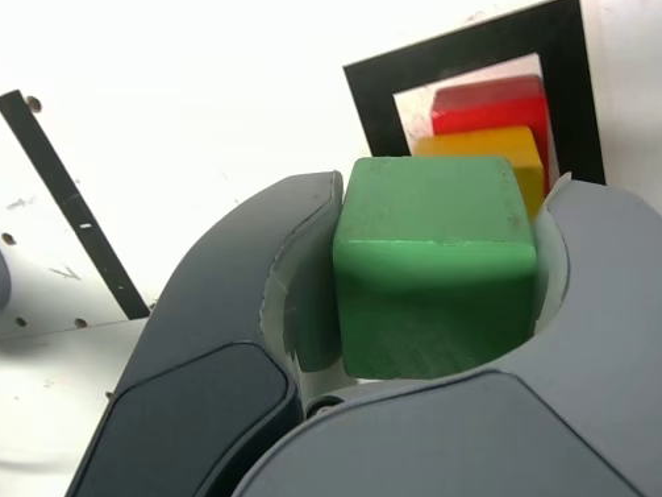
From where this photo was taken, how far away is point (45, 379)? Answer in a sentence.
The depth of point (45, 379) is 15.4 inches.

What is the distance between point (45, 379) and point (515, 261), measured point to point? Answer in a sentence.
A string stretched from point (45, 379) to point (515, 261) would measure 15.7 inches.

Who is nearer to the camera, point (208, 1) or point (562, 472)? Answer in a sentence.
Looking at point (208, 1) and point (562, 472), what sits nearer the lens is point (562, 472).

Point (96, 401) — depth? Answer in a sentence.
Point (96, 401) lies at roughly 15.4 inches from the camera.

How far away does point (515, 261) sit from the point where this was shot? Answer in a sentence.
The range from the camera to point (515, 261) is 3.7 inches.

